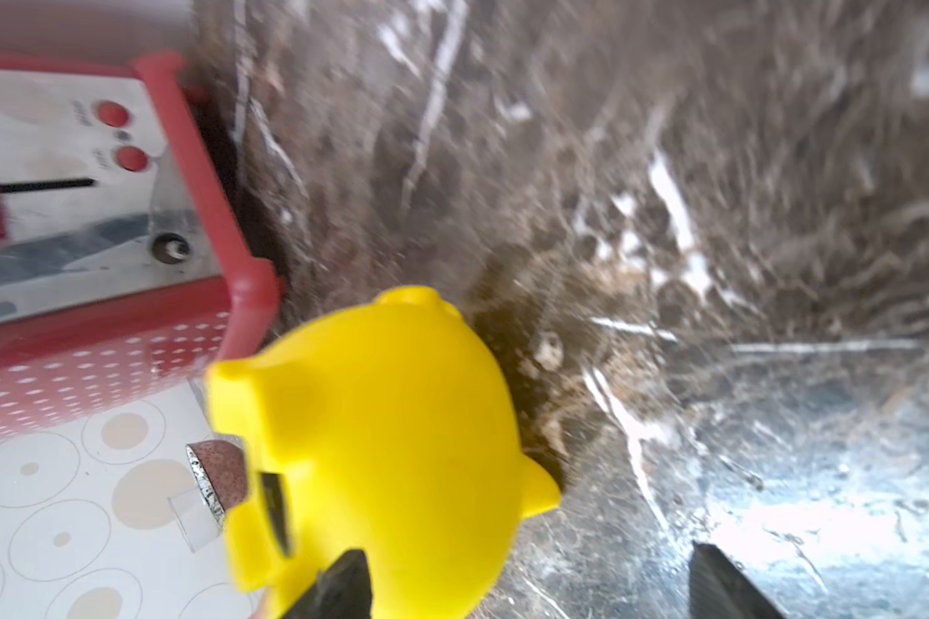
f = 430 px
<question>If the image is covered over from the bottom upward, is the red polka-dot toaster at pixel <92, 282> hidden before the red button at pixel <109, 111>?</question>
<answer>Yes</answer>
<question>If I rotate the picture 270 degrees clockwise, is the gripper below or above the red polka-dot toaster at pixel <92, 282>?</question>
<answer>Above</answer>
